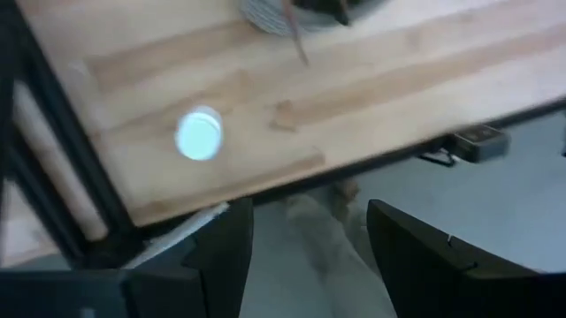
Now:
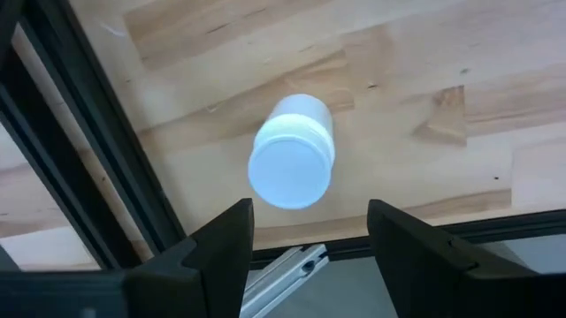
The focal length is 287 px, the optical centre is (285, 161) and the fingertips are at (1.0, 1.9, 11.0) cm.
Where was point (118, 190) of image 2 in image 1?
[80, 180]
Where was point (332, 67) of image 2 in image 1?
[218, 90]
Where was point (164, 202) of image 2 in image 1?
[110, 185]
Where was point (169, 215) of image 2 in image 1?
[115, 195]
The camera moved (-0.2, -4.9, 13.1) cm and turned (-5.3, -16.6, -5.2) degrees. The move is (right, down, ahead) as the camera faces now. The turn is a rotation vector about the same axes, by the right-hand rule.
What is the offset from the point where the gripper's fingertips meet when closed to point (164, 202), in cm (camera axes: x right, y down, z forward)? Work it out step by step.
Match in image 1: (110, 185)
Lens distortion: small
With the camera's turn undone = (110, 185) rotated by (5.3, 16.6, 5.2) degrees = (209, 146)
Disparity in y = 146 - 202 = -56 px
Pixels from centre = 146 - 161 = -15 px
Depth = (focal length · move down - pixels from centre · move ahead) / disparity = (287 · (-4.9) - (-15) · 13.1) / (-56) = (-1406.3 - (-196.5)) / (-56) = -1209.8 / (-56) = 21.6 cm
Right of the camera = (x - centre x) · depth / focal length = (164 - 285) · 21.6 / 287 = -9.1 cm
Down from the camera = (y - centre y) · depth / focal length = (202 - 161) · 21.6 / 287 = 3.1 cm
From the fingertips = (right, down, depth) - fingertips = (-9.1, 3.1, 21.6) - (1.0, 1.9, 11.0) = (-10.1, 1.2, 10.6) cm
Between the fingers? no
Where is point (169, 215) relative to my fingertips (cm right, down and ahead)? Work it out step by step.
Match in image 1: (115, 195)
Lens distortion: small
With the camera's turn undone = (115, 195) rotated by (5.3, 16.6, 5.2) degrees = (213, 156)
Disparity in y = 156 - 215 = -59 px
Pixels from centre = 156 - 161 = -5 px
Depth = (focal length · move down - pixels from centre · move ahead) / disparity = (287 · (-4.9) - (-5) · 13.1) / (-59) = (-1406.3 - (-65.5)) / (-59) = -1340.8 / (-59) = 22.7 cm
Right of the camera = (x - centre x) · depth / focal length = (169 - 285) · 22.7 / 287 = -9.2 cm
Down from the camera = (y - centre y) · depth / focal length = (215 - 161) · 22.7 / 287 = 4.3 cm
From the fingertips = (right, down, depth) - fingertips = (-9.2, 4.3, 22.7) - (1.0, 1.9, 11.0) = (-10.2, 2.4, 11.7) cm
Between the fingers? no
